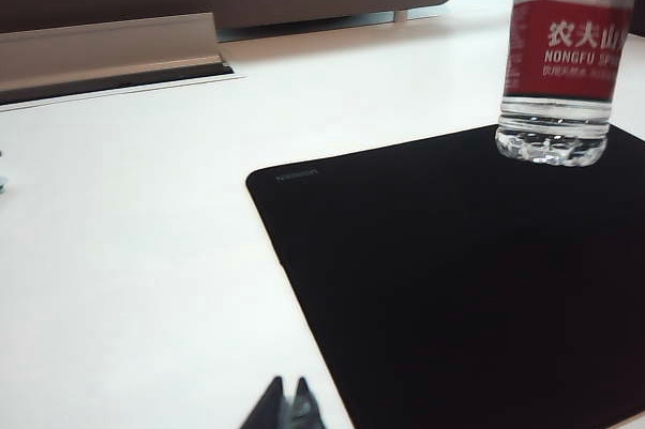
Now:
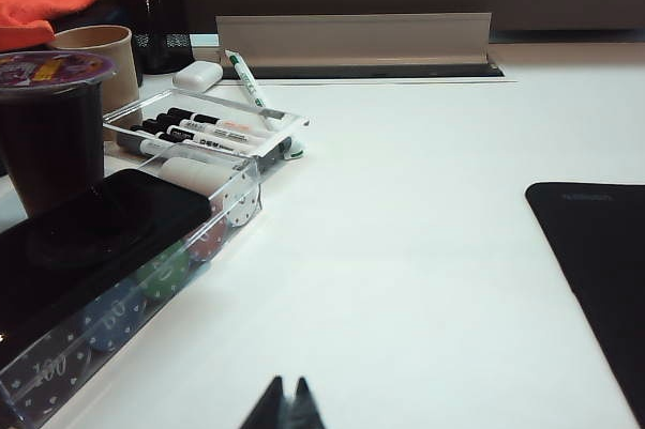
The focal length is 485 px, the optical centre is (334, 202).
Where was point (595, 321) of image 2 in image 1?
[296, 287]
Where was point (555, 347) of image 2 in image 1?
[261, 321]
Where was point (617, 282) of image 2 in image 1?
[317, 247]
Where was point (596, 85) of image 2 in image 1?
[316, 71]
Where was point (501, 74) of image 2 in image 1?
[232, 71]
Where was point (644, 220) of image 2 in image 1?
[344, 186]
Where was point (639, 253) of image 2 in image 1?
[337, 216]
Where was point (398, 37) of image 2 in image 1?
[121, 45]
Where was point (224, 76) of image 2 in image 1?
out of view
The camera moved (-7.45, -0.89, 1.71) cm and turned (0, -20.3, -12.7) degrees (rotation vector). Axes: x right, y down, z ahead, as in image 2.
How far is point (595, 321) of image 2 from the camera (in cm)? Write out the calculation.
Same point in image 1: (296, 287)
Lens distortion: small
With the camera's turn undone = (296, 287) rotated by (0, 20.3, 12.7) degrees = (451, 298)
Disparity in x = 451 - 595 = -144 px
Pixels from centre = 451 - 334 = 117 px
Depth = (focal length * move right - pixels from centre * move ahead) / disparity = (485 * (-7.45) - 117 * 1.71) / (-144) = (-3613.25 - 200.07) / (-144) = -3813.32 / (-144) = 26.5 cm
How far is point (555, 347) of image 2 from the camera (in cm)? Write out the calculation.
Same point in image 1: (261, 321)
Lens distortion: small
With the camera's turn undone = (261, 321) rotated by (0, 20.3, 12.7) degrees = (409, 321)
Disparity in x = 409 - 555 = -146 px
Pixels from centre = 409 - 334 = 75 px
Depth = (focal length * move right - pixels from centre * move ahead) / disparity = (485 * (-7.45) - 75 * 1.71) / (-146) = (-3613.25 - 128.25) / (-146) = -3741.5 / (-146) = 25.6 cm
